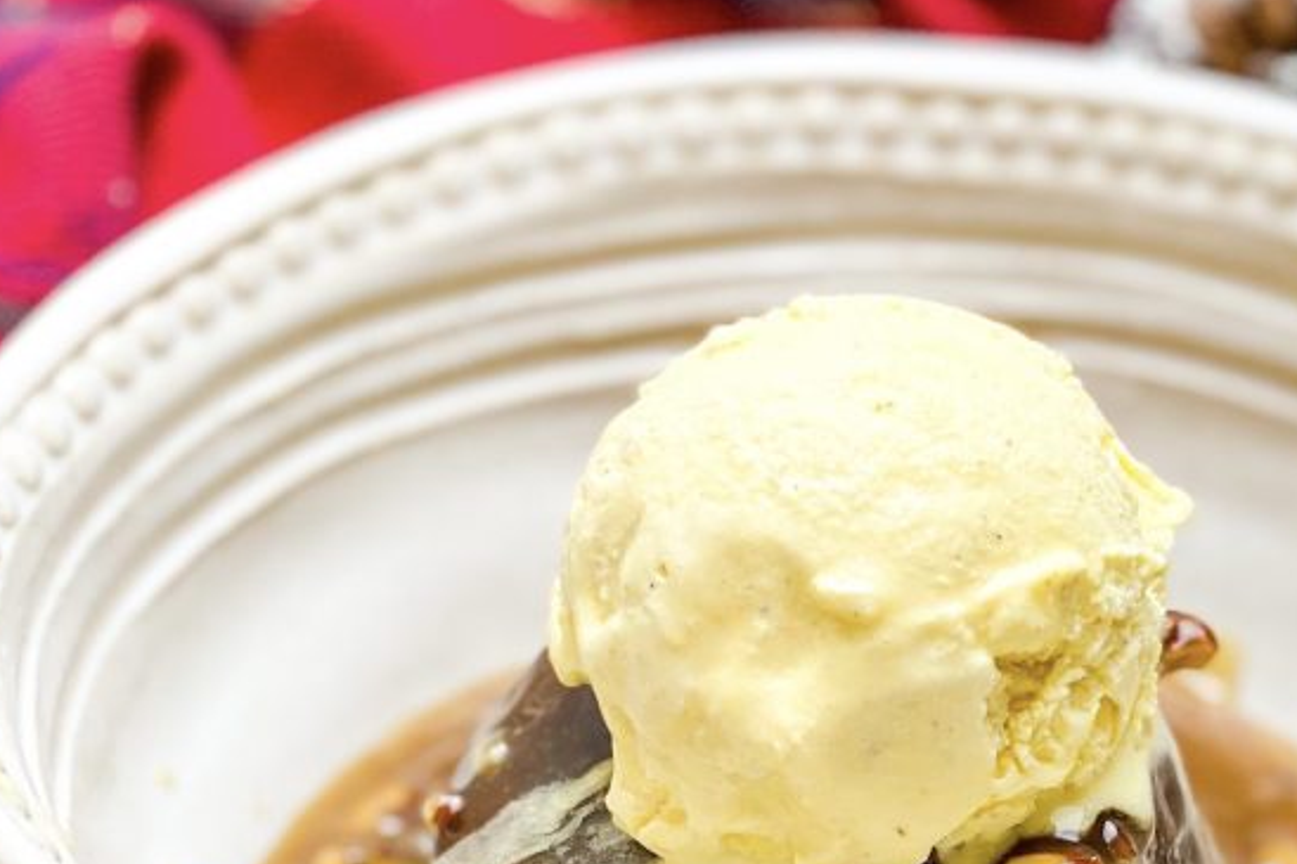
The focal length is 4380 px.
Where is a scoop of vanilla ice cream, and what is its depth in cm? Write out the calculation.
Location: (865, 600)
Opposite edges: (604, 713), (1144, 469)
Size in the image = sqrt((1144 - 604)^2 + (713 - 469)^2) = 593 px
Physical size: about 4.4 cm
Depth = focal length * physical size / size in the image = 4380 * 4.4 / 593 = 32.5 cm
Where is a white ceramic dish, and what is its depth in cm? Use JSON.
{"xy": [415, 526], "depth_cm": 39.6}
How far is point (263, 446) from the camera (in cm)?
38.1
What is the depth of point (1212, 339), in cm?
40.6
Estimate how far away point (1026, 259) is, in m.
0.41
